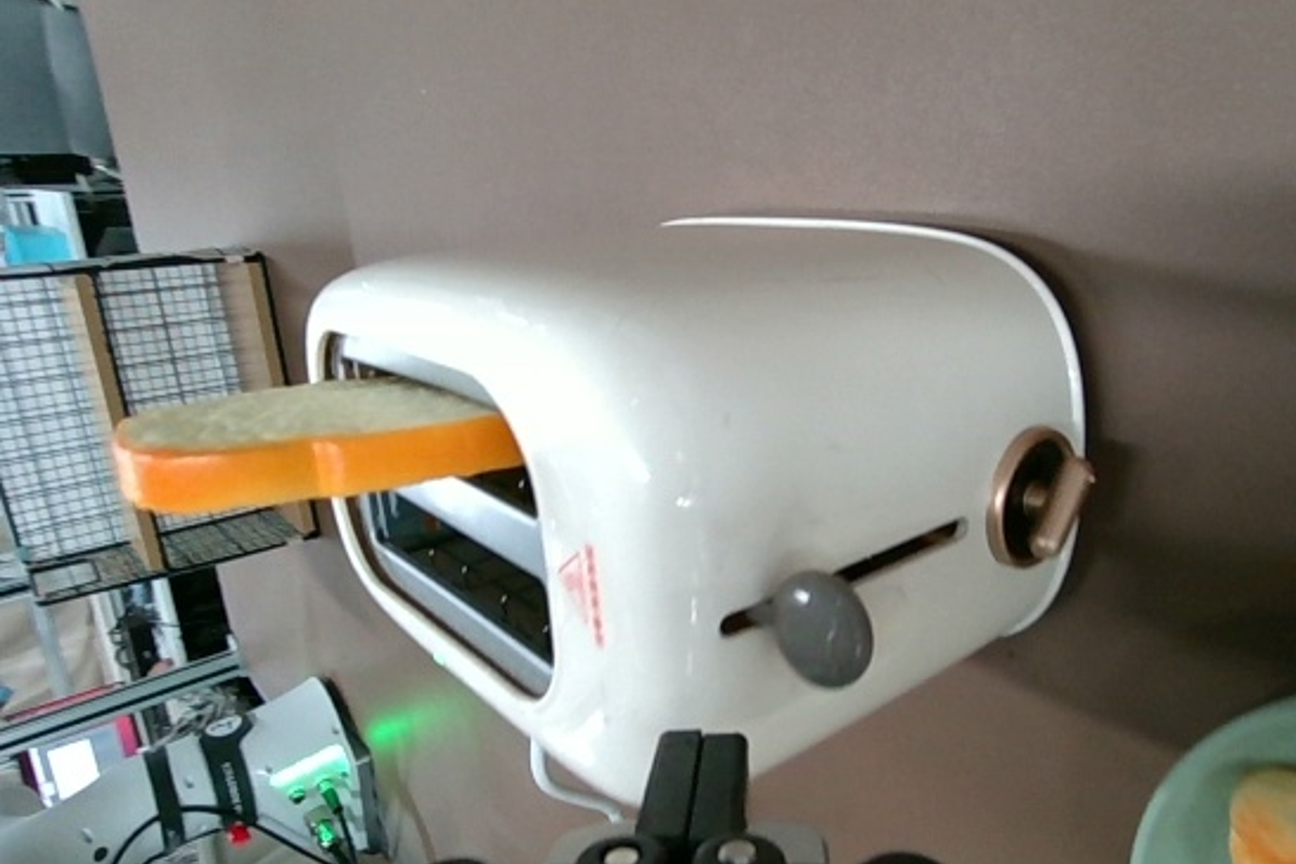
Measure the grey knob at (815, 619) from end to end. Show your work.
Actual span: about 2.3 cm
Edges: (787, 581), (858, 675)
Span in pixels = sqrt((858 - 787)^2 + (675 - 581)^2) = 118 px
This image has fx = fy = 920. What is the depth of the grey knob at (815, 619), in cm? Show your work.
Distance = focal length * actual span / span in pixels = 920 * 2.3 / 118 = 17.9 cm
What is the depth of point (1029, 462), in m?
0.24
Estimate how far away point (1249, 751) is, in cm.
25.0
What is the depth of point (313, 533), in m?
1.01
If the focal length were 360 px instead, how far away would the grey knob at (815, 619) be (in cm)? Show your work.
Distance = focal length * actual span / span in pixels = 360 * 2.3 / 118 = 7.0 cm
